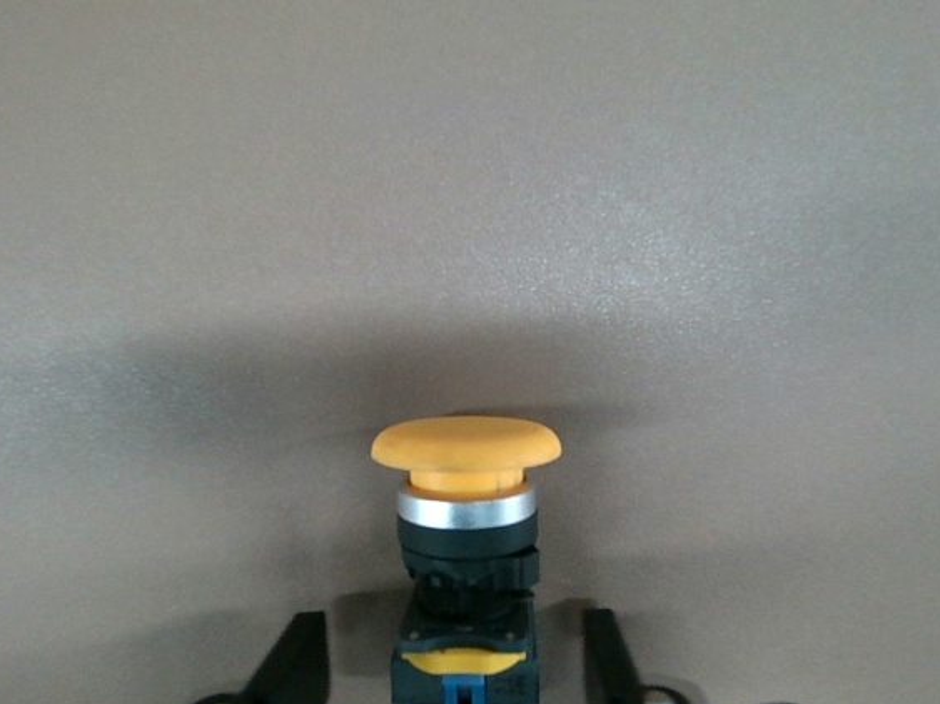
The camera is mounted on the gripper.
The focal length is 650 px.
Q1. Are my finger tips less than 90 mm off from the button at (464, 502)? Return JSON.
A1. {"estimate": true}

